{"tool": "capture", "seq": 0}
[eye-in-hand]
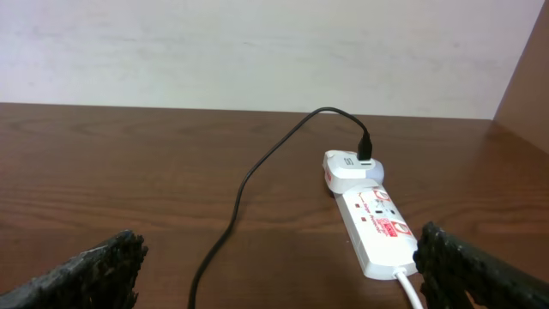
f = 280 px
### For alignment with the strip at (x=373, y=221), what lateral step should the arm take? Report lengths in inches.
Right by 4.3 inches.

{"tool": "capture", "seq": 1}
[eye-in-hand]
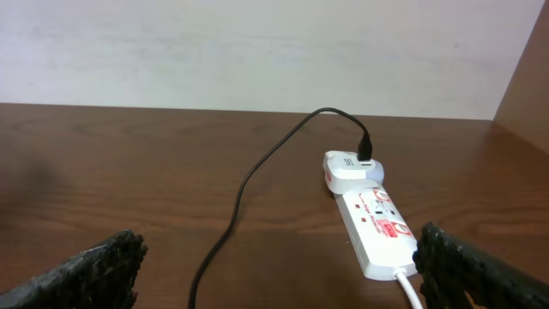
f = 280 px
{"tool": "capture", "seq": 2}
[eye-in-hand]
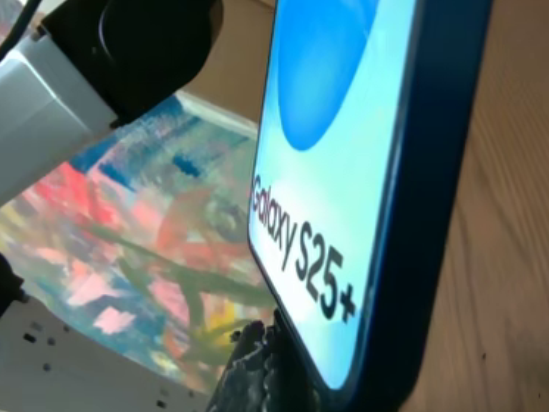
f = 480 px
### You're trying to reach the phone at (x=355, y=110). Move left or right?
Right.

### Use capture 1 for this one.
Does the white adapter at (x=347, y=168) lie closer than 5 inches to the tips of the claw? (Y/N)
N.

